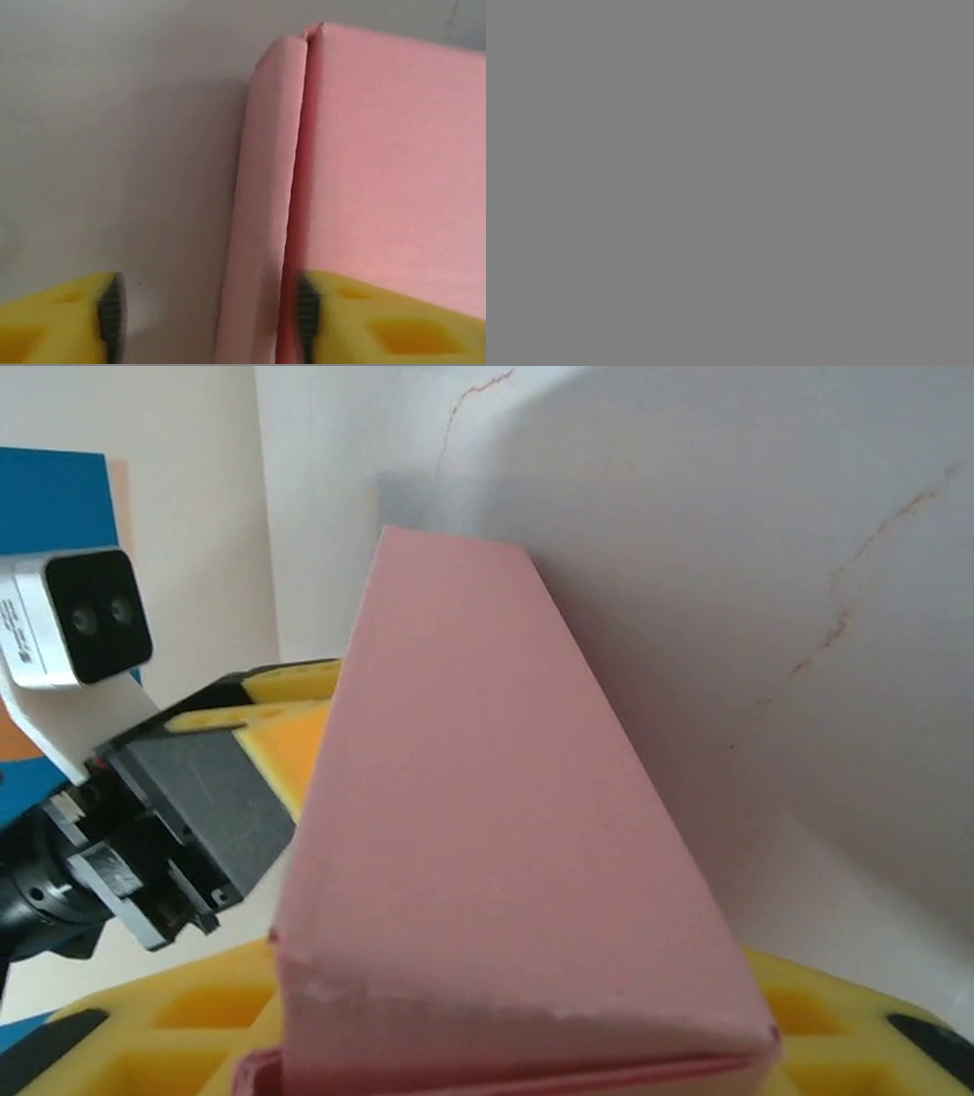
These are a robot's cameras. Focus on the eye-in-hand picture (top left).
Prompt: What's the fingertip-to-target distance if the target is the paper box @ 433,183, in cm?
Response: Roughly 6 centimetres.

